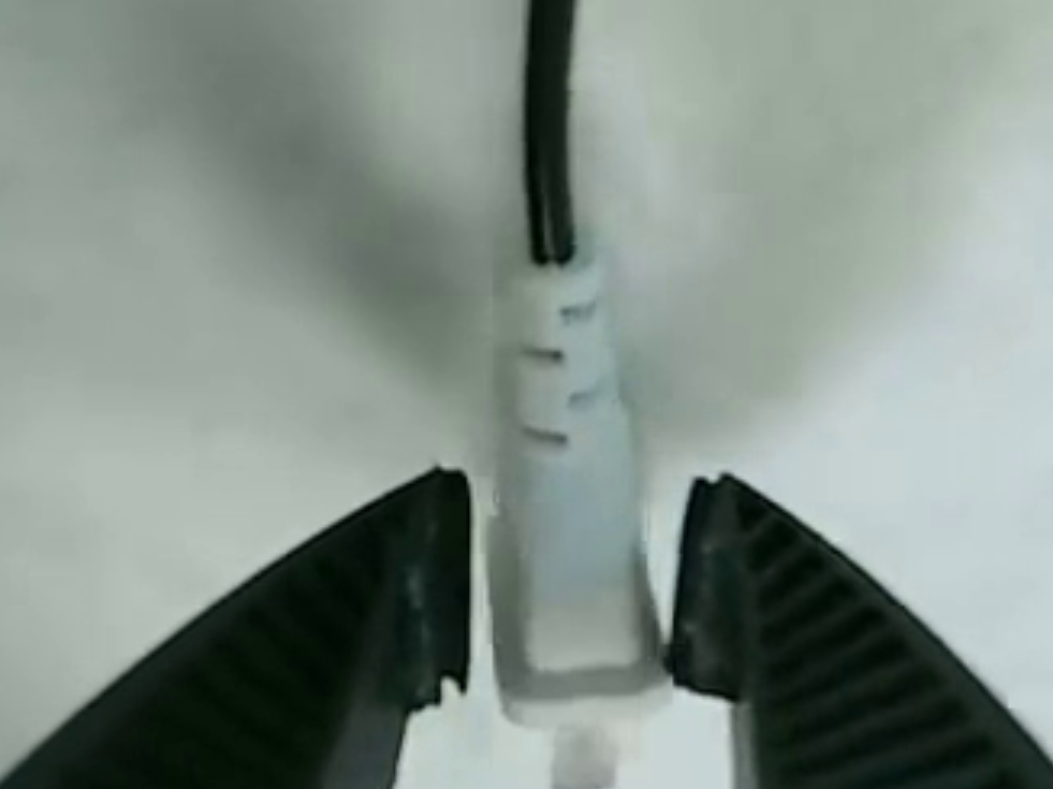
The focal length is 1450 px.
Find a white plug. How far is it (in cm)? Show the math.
Pixel: (568, 581)
Edge pixels: (491, 537), (638, 518)
Size in pixels = √((638 - 491)² + (537 - 518)²) = 148 px
Real size ≈ 1.3 cm
Depth = focal length · real size / size in pixels = 1450 · 1.3 / 148 = 12.7 cm
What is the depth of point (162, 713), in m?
0.099
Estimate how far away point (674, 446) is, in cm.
12.5
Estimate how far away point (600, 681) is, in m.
0.122
